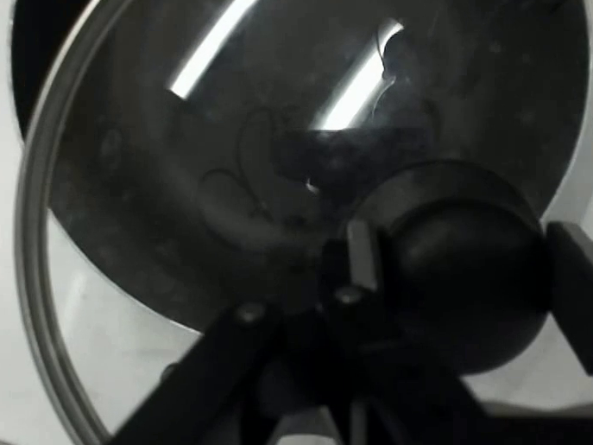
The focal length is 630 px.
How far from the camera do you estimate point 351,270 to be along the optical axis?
14.3cm

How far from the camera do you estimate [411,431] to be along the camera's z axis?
86mm

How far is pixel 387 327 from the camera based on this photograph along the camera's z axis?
0.12 m

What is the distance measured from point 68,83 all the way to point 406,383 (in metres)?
0.16

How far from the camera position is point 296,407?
0.12 meters

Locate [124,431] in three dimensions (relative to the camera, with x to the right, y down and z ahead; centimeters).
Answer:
(-2.4, 2.9, 9.3)

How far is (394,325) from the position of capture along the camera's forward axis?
117 mm

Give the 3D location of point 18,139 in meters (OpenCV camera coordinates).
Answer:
(-0.163, -0.049, 0.385)

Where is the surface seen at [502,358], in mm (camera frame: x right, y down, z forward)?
(54, 35, 163)

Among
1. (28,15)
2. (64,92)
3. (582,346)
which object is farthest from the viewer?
(28,15)

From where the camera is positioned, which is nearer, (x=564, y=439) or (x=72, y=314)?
(x=564, y=439)

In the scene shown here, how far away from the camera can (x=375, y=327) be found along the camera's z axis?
0.381ft

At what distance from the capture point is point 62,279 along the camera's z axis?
39.2cm

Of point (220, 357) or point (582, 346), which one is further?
point (582, 346)

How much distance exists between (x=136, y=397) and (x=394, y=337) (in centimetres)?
33.2

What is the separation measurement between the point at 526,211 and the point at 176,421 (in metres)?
0.11

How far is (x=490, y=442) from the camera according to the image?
0.08 meters

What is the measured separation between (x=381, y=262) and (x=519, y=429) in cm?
7.3

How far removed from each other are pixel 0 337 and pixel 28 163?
23.9 cm

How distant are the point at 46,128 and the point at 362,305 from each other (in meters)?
0.13

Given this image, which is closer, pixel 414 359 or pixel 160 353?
pixel 414 359

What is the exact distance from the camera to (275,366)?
0.11 metres

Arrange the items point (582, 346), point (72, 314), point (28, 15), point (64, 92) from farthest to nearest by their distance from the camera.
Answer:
point (72, 314) → point (28, 15) → point (64, 92) → point (582, 346)
